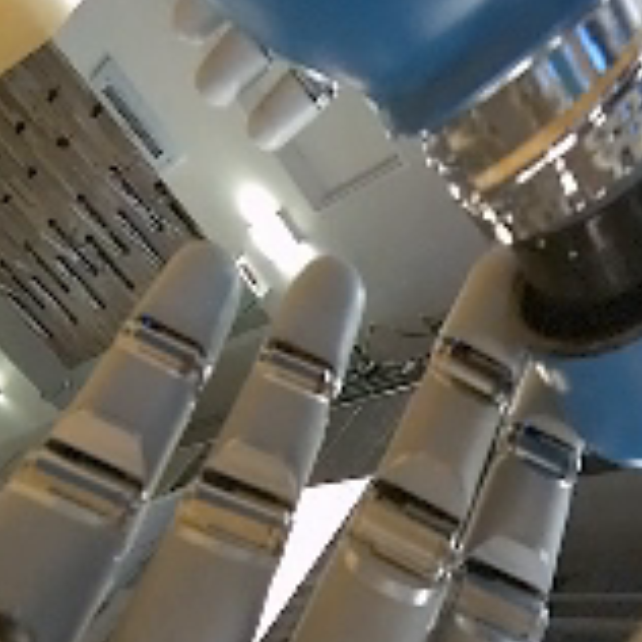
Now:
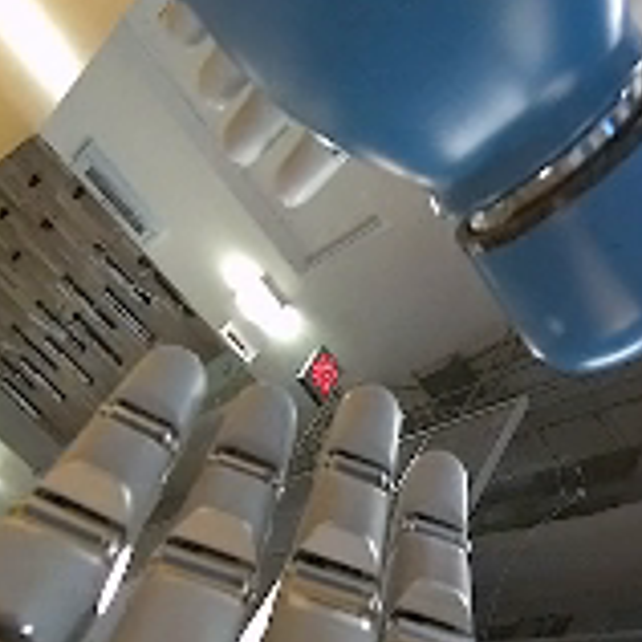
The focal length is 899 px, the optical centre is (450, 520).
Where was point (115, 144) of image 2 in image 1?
[133, 63]
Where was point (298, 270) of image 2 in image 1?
[315, 205]
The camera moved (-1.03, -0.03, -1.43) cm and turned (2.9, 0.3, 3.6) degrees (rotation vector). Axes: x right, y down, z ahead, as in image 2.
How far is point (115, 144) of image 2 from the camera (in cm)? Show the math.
In image 1: (133, 63)
Lens distortion: small, but non-square pixels can throw off triangulation
Estimated depth ≈ 463.5 cm
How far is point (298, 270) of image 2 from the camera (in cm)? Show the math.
In image 1: (315, 205)
Lens distortion: small, but non-square pixels can throw off triangulation
Estimated depth ≈ 470.8 cm
